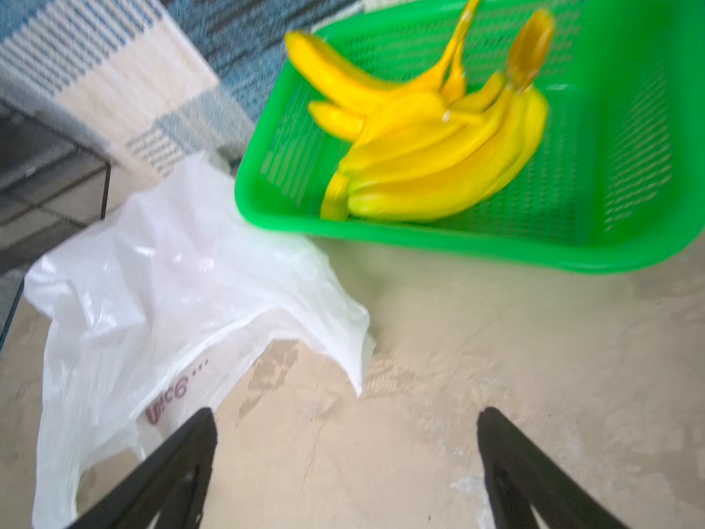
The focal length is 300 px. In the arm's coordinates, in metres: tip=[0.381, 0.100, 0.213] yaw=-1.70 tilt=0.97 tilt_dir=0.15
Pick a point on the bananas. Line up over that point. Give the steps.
Bananas: at (434, 165)
Going straight down, the gripper lands at: (436, 422)
Offset right in the image ≈ 0.031 m
Offset up in the image ≈ 0.202 m
Image right, in the arm's axes = (cos(yaw), sin(yaw)) = (cos(-1.70), sin(-1.70)) = (-0.129, -0.992)
Image up, in the arm's axes = (-sin(yaw), cos(yaw)) = (0.992, -0.129)
Move = offset right × image right + offset up × image up = 0.031 × (-0.129, -0.992) + 0.202 × (0.992, -0.129) = (0.196, -0.057) m
Target = tip + move = (0.381, 0.100) + (0.196, -0.057) = (0.577, 0.043) m
Distance to move = √(0.196² + (-0.057)²) = 0.204 m
Lined up to begin with (within 0.02 m)? 0.204 ≥ 0.02, so no
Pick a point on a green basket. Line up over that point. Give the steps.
Green basket: at (480, 249)
Going straight down, the gripper lands at: (436, 422)
Offset right in the image ≈ 0.054 m
Offset up in the image ≈ 0.102 m
Image right, in the arm's axes = (cos(yaw), sin(yaw)) = (cos(-1.70), sin(-1.70)) = (-0.129, -0.992)
Image up, in the arm's axes = (-sin(yaw), cos(yaw)) = (0.992, -0.129)
Move = offset right × image right + offset up × image up = 0.054 × (-0.129, -0.992) + 0.102 × (0.992, -0.129) = (0.094, -0.067) m
Target = tip + move = (0.381, 0.100) + (0.094, -0.067) = (0.475, 0.033) m
Distance to move = √(0.094² + (-0.067)²) = 0.115 m
Lined up to begin with (within 0.02 m)? 0.115 ≥ 0.02, so no
